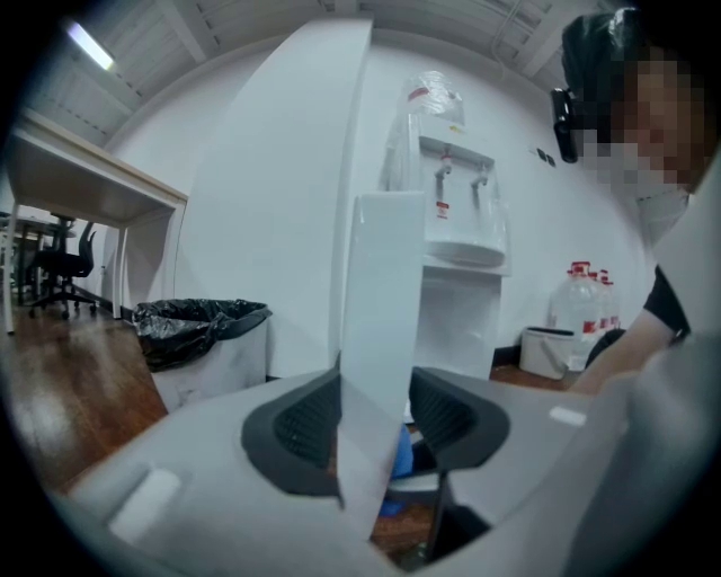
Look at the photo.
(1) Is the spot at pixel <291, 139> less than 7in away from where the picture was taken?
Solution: Nope.
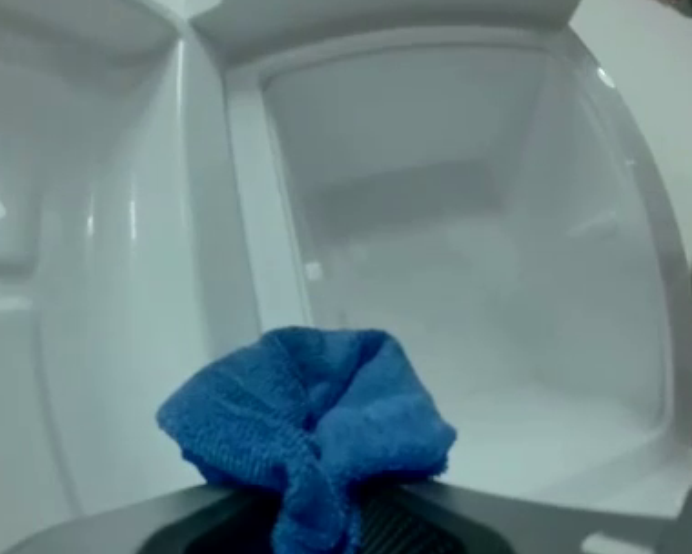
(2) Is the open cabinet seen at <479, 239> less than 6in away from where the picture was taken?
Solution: Nope.
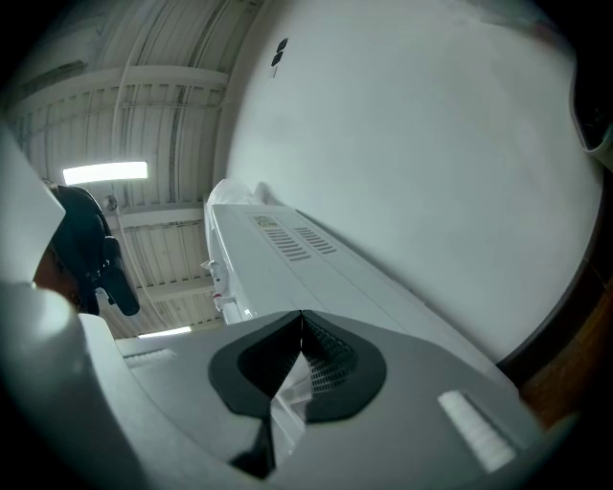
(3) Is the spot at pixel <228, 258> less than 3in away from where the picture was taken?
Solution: Nope.
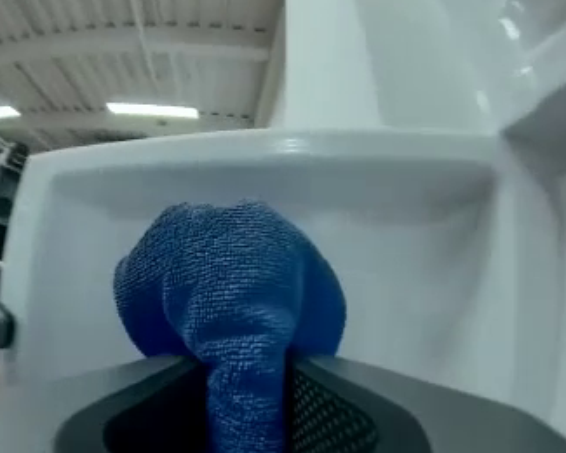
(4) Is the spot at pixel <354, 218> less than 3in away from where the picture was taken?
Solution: Nope.
